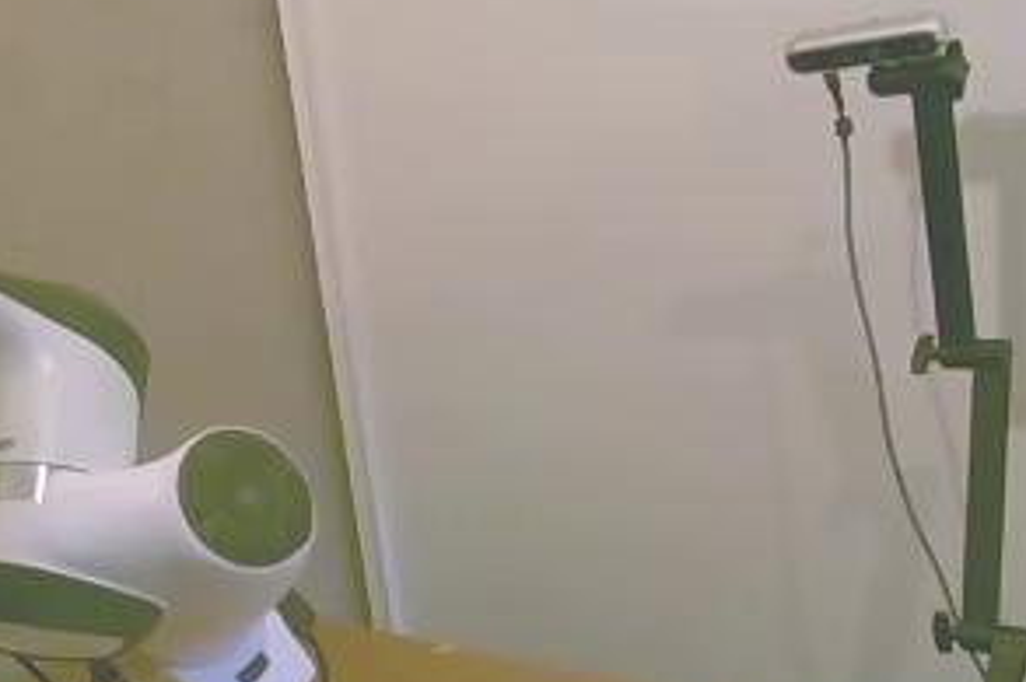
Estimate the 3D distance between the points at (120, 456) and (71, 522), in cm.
5.5
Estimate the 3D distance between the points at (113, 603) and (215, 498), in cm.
6.9
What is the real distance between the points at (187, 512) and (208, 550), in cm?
2.0
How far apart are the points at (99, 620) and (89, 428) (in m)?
0.09
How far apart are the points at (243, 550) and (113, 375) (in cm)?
12.0
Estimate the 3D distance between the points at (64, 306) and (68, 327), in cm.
1.1
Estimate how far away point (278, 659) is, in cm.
76.2
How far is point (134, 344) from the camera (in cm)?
69.2
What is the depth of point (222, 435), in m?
0.64
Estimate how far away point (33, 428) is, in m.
0.64
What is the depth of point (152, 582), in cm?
63.1
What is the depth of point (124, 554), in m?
0.62
